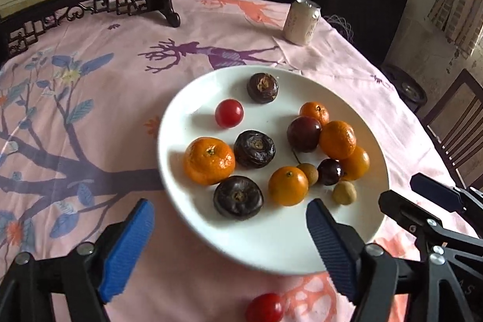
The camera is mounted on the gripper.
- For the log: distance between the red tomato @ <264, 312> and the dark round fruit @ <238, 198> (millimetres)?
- 95 millimeters
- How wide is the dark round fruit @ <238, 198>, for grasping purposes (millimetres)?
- 42 millimeters
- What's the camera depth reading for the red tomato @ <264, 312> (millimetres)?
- 141 millimeters
